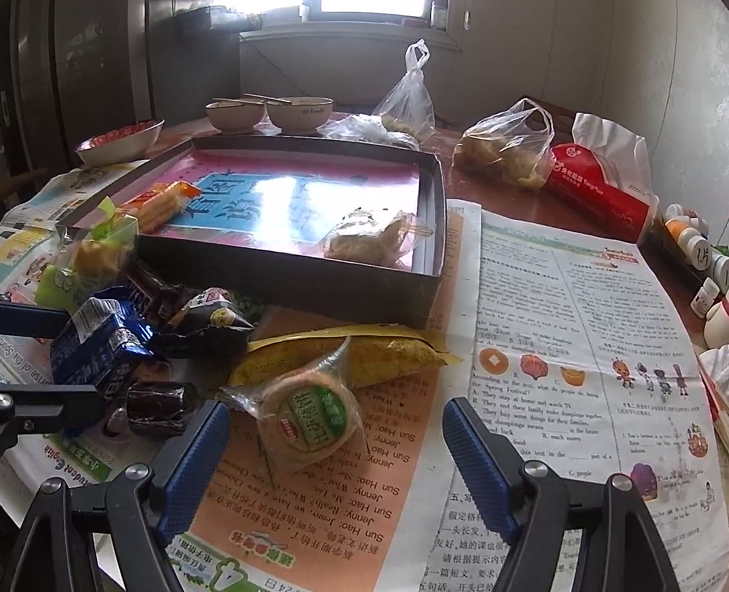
Query: Estimate the camera's range to the spot at pixel (266, 256). [mm]
Result: The spot at pixel (266, 256) sits about 165 mm away.
Query: Estimate the camera's range to the spot at pixel (190, 333). [mm]
Result: The spot at pixel (190, 333) sits about 126 mm away.
Query: Estimate the camera's range to the spot at pixel (312, 282). [mm]
Result: The spot at pixel (312, 282) sits about 173 mm away.
Query: Estimate the camera's range to the spot at pixel (220, 405). [mm]
Result: The spot at pixel (220, 405) sits about 103 mm away.
Query: Estimate the camera's range to the spot at pixel (549, 300). [mm]
Result: The spot at pixel (549, 300) sits about 225 mm away.
